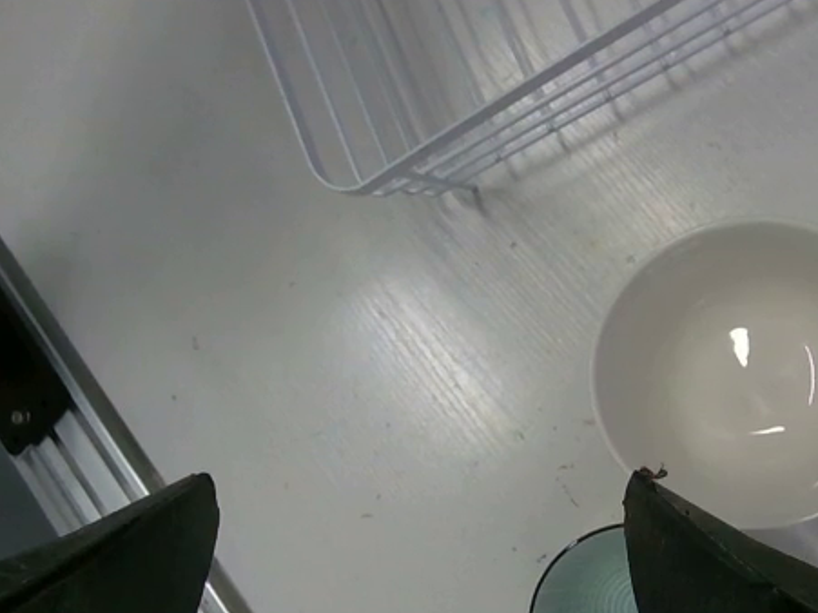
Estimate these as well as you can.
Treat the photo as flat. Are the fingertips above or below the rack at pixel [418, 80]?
Below
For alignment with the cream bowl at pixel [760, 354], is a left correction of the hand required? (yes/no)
No
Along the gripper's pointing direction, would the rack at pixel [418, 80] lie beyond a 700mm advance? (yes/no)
No
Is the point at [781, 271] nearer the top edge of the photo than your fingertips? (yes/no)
Yes
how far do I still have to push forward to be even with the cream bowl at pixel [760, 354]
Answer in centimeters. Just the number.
15.0
